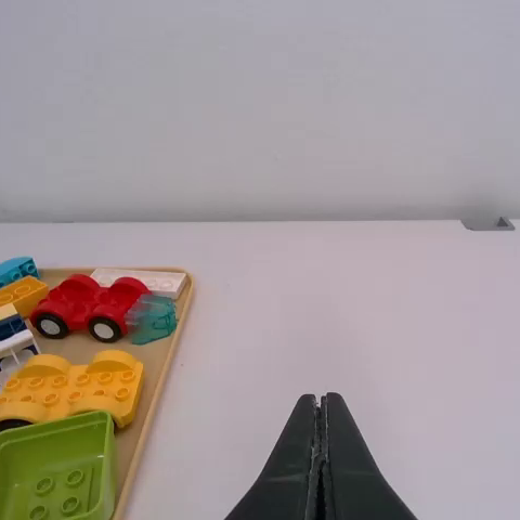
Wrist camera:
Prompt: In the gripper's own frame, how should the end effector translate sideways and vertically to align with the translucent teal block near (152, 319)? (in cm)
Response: Move the gripper 14.0 centimetres to the left and 12.8 centimetres down.

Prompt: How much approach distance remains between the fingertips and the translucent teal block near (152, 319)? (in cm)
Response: 23.3 centimetres or so.

